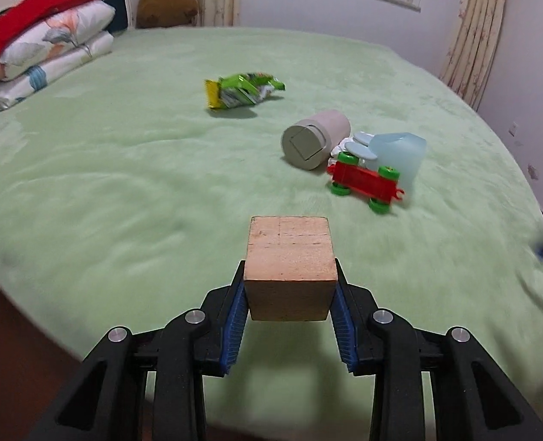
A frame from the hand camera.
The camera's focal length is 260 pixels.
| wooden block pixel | (289,269) |
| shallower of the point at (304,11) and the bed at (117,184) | The bed at (117,184) |
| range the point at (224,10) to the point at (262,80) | 2.012 m |
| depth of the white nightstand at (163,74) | Not visible |
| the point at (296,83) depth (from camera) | 0.473 m |
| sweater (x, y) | No sweater in this image |
